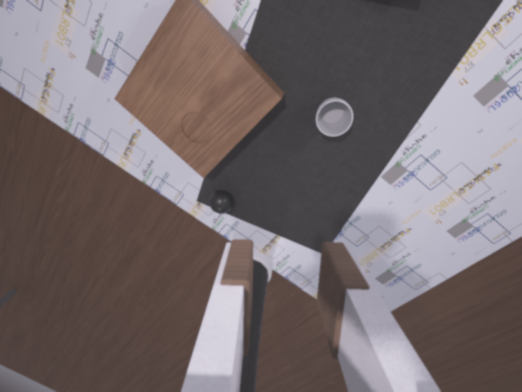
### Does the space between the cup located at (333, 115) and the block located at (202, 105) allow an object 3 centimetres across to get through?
Yes.

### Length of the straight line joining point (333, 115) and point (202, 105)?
19 centimetres.

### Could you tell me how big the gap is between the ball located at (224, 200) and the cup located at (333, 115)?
19 centimetres.

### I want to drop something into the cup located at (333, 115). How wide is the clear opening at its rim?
4 centimetres.

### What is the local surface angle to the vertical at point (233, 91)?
90 deg.

